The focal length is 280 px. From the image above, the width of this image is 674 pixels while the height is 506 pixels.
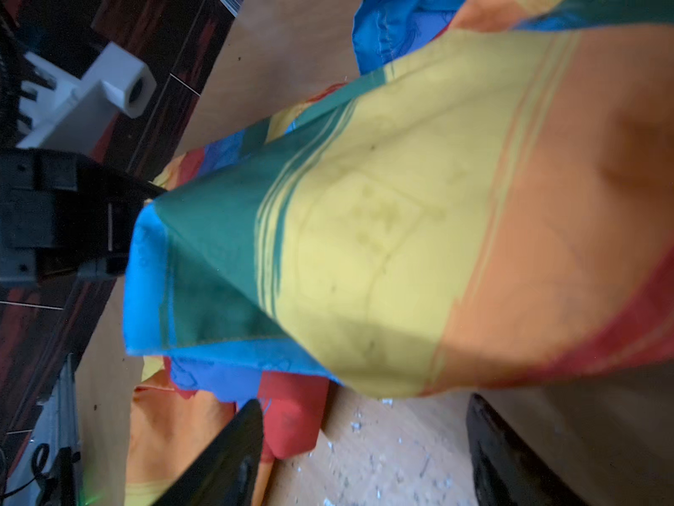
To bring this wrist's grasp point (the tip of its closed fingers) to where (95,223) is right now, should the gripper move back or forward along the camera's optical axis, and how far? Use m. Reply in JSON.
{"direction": "forward", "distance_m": 0.075}

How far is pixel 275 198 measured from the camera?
3.55 inches

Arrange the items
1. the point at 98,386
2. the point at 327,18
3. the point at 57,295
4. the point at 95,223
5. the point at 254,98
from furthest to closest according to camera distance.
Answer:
the point at 57,295, the point at 98,386, the point at 254,98, the point at 327,18, the point at 95,223

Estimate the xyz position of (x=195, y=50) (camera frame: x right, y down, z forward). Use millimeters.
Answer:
(-279, -375, 577)

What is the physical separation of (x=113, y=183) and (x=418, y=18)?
21.7 centimetres

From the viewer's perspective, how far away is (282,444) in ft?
0.464

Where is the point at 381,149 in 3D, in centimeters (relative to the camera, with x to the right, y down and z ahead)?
(1.4, -2.9, 8.4)

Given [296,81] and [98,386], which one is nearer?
[296,81]

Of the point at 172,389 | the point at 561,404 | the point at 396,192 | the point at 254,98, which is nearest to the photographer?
the point at 396,192

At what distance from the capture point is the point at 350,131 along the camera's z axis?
94mm

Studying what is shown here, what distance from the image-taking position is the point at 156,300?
109mm

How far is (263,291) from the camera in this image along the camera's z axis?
9.2 centimetres

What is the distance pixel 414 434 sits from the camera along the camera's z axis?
0.130 metres

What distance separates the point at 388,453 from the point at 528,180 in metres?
0.128

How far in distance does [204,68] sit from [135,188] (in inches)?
20.95

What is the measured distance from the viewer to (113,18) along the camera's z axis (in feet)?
1.613

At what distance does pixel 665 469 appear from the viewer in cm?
8.0

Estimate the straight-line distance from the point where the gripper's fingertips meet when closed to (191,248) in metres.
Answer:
0.079

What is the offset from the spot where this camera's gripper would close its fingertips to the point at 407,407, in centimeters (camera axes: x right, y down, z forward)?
(2.8, 2.0, 4.0)

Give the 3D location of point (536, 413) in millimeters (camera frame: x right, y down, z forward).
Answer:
(76, 56, 103)

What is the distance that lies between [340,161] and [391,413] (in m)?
0.116

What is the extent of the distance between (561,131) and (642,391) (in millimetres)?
87

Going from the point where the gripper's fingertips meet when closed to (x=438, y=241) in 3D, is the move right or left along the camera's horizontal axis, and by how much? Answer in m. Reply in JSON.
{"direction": "right", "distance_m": 0.020}

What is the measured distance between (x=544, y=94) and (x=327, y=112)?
68mm

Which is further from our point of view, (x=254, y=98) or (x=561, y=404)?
(x=254, y=98)

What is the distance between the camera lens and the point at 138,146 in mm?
550
